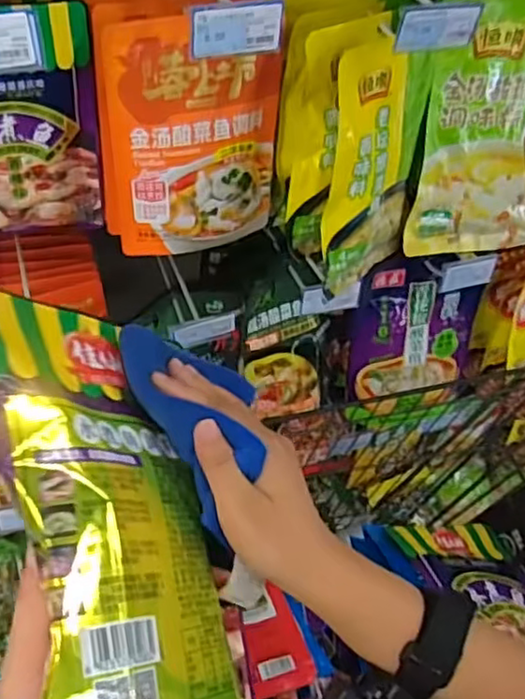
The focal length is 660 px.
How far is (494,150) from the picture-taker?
82.5cm

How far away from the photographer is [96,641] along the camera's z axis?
292mm

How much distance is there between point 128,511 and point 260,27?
41.5 cm

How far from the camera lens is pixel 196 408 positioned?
1.254 feet

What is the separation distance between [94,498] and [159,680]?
8.9 cm

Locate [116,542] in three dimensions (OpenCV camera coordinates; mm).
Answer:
(-71, 93, 317)

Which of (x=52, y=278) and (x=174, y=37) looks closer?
(x=174, y=37)

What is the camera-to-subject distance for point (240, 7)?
0.534 meters

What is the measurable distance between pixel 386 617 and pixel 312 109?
525 millimetres

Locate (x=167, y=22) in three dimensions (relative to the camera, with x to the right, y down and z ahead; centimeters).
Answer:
(-9.2, -31.0, 62.0)

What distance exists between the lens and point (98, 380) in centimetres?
37.6

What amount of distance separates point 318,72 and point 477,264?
1.244 feet

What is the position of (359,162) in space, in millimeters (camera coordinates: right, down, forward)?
(99, -195, 701)

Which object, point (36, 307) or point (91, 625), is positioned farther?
point (36, 307)

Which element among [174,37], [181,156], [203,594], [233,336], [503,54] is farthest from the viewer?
[233,336]

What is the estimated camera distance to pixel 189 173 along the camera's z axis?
716 mm

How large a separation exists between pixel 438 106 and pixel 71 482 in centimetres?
66.3

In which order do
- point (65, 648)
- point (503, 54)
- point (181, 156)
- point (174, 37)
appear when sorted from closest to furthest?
point (65, 648) → point (174, 37) → point (181, 156) → point (503, 54)

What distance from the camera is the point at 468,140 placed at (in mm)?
816

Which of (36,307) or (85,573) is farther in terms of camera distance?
(36,307)

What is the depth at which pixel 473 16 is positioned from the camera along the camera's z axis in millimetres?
622

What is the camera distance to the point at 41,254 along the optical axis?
2.913 feet

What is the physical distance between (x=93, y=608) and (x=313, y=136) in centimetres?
57.2
